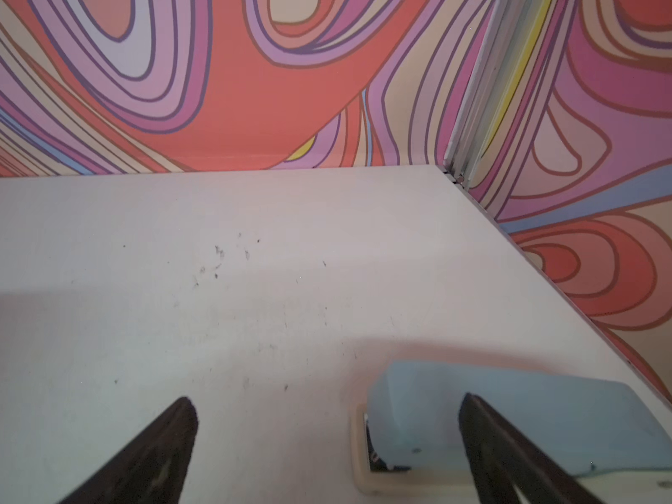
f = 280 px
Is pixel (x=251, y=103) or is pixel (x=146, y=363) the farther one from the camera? Pixel (x=251, y=103)
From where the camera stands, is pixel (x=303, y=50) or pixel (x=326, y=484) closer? Pixel (x=326, y=484)
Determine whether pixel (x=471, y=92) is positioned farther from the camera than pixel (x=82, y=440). Yep
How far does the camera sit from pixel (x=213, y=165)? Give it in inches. Approximately 15.7 inches
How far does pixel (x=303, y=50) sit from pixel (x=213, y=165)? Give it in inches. Approximately 7.4 inches
